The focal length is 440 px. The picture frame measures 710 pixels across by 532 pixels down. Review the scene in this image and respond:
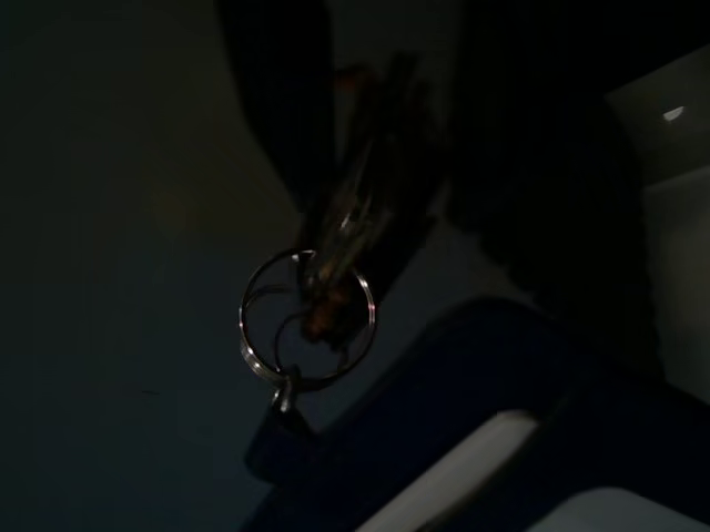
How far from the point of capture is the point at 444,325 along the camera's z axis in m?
0.075

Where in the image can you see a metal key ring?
(308, 328)

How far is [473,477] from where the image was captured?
0.244ft
